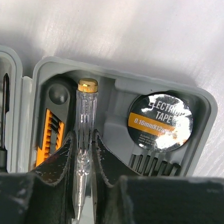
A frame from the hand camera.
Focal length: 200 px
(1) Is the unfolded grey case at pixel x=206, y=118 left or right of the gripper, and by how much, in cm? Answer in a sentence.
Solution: The lateral move that lines the hand up with the unfolded grey case at pixel x=206, y=118 is 7.7 centimetres to the right.
